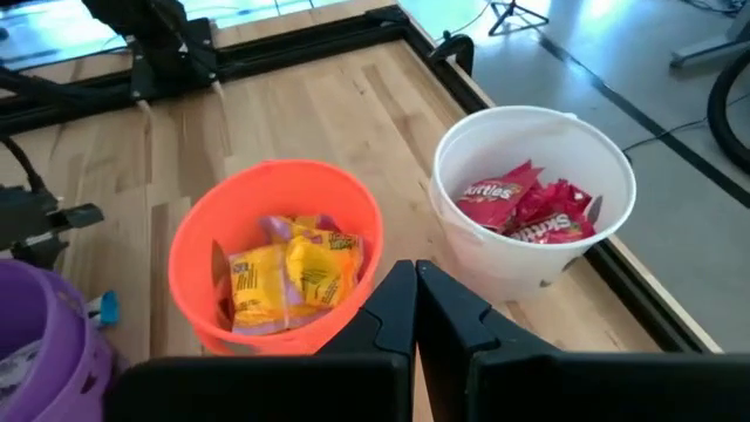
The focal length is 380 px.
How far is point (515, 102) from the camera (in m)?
1.898
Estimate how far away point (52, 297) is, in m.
0.240
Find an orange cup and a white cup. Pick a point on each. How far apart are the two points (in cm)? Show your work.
Orange cup: pixel (285, 186), depth ≈ 31.4 cm
White cup: pixel (506, 135), depth ≈ 34.4 cm
Gap in the image plane ≈ 19.9 cm
Depth gap = 34.4 - 31.4 = 3.0 cm
Distance = sqrt(gap in the image plane^2 + depth gap^2) = sqrt(19.9^2 + 3.0^2) = 20.1 cm
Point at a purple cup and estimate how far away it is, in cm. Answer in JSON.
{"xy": [55, 396], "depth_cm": 22.7}
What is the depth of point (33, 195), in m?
0.294
